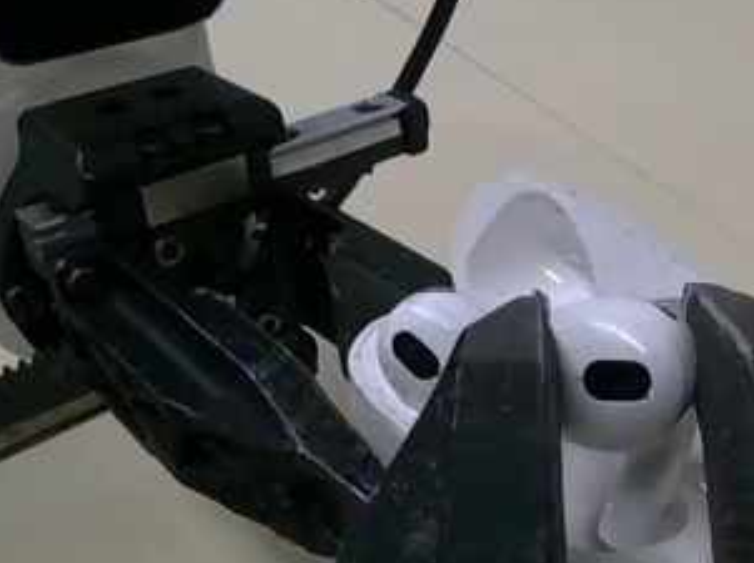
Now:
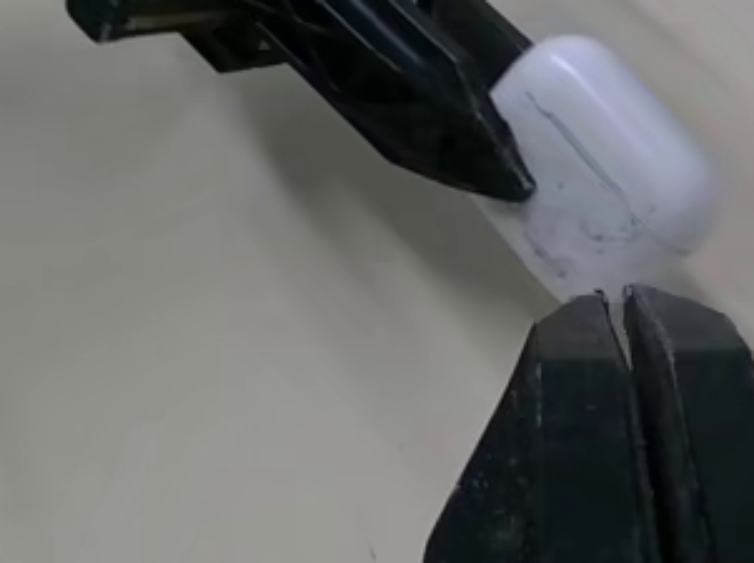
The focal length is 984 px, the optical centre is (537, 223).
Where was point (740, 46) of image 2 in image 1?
hidden
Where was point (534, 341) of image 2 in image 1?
on the gripper
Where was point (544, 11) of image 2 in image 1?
hidden
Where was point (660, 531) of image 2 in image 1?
on the gripper
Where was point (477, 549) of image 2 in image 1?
on the gripper
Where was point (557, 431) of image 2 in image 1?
on the gripper
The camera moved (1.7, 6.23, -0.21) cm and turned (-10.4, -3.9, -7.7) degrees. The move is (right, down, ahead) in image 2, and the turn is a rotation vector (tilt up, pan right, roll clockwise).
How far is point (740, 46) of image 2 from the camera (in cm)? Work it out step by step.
Match in image 1: hidden, so can't triangulate
Depth by eye ≈ 32.2 cm
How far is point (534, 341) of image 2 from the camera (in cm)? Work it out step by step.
Match in image 1: it moves with the camera, so can't triangulate
Depth by eye ≈ 8.0 cm
